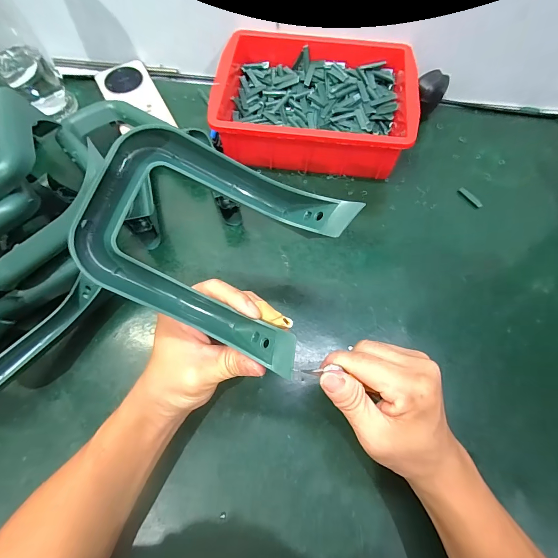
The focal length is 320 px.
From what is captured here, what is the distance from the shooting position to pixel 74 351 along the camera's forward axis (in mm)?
335

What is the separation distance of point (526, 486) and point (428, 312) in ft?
0.574

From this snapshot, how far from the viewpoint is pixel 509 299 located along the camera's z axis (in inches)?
14.25

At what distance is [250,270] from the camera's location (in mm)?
376

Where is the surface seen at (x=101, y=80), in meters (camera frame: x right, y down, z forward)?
(-0.268, -0.299, 0.477)

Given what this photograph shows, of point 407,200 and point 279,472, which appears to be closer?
point 279,472

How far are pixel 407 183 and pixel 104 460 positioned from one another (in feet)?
1.449

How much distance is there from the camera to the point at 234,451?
0.300 m

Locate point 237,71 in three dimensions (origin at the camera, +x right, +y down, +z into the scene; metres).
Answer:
(-0.059, -0.298, 0.455)

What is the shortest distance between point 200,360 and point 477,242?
360 mm

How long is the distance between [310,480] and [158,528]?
137 mm

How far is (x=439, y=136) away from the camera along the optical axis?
1.502 ft

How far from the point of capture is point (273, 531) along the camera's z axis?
274mm

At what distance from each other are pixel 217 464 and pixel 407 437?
0.594 feet

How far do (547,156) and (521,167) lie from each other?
48 millimetres

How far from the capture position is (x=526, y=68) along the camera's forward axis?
0.445m

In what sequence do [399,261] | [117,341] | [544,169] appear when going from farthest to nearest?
[544,169] → [399,261] → [117,341]

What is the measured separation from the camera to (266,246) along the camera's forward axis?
388 mm

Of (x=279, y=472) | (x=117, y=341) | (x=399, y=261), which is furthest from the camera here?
(x=399, y=261)

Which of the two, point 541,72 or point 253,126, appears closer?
point 253,126

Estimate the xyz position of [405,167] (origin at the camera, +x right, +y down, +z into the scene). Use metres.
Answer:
(0.173, -0.152, 0.433)

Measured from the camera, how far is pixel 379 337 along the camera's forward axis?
344mm

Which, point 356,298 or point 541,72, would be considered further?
point 541,72
